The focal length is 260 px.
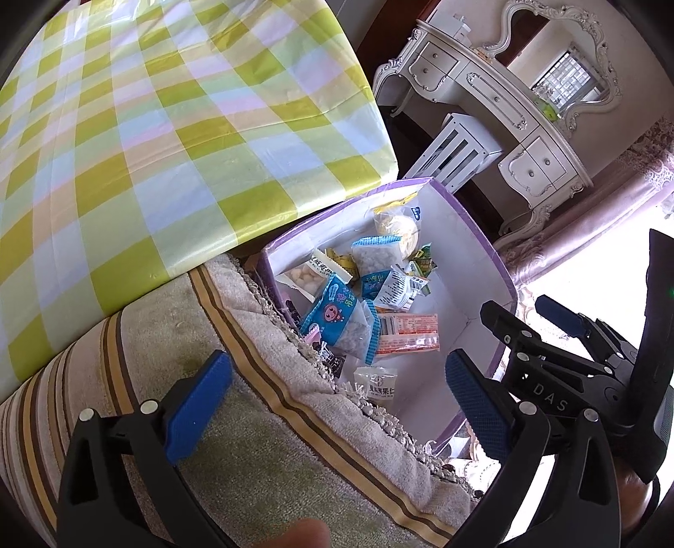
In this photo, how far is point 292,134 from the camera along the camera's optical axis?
0.784 ft

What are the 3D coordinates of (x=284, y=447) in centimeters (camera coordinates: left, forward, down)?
(2.1, 8.6, 6.6)

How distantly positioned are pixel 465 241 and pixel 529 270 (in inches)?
34.83

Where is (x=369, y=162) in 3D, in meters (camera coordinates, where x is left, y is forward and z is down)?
(-0.035, 0.267, -0.132)

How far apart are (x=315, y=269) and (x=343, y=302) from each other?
51 mm

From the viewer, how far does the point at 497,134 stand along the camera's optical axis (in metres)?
1.053

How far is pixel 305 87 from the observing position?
26.1cm

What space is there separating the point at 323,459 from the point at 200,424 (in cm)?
5.0

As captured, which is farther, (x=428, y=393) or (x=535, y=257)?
(x=535, y=257)

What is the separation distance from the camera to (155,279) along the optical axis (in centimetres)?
14.3

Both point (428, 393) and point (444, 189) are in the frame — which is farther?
point (444, 189)

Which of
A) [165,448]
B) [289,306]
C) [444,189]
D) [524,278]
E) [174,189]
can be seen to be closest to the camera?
[165,448]

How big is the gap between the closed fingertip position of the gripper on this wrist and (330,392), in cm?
2.7

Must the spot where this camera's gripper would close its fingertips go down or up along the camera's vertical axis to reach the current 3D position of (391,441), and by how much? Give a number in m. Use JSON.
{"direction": "down", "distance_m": 0.045}

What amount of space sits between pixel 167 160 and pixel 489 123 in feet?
5.087

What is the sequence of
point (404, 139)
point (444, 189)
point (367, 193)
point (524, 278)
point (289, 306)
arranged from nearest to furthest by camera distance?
1. point (367, 193)
2. point (289, 306)
3. point (444, 189)
4. point (524, 278)
5. point (404, 139)

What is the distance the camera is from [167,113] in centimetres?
19.0

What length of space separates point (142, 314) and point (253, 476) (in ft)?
0.349

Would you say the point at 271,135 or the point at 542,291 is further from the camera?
the point at 542,291

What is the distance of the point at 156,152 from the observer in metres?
0.171

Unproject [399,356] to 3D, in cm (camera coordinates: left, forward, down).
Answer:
(-8.4, 33.8, 10.4)

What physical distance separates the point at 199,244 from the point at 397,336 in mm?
239

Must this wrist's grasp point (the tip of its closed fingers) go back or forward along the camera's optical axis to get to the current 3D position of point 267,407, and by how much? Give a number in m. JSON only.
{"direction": "back", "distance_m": 0.031}

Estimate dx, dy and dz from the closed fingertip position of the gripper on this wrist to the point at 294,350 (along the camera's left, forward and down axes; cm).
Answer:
(2.4, 1.2, 0.5)

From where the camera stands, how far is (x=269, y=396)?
10.5 centimetres

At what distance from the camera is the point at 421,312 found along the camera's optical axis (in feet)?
1.290

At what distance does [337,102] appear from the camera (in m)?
0.264
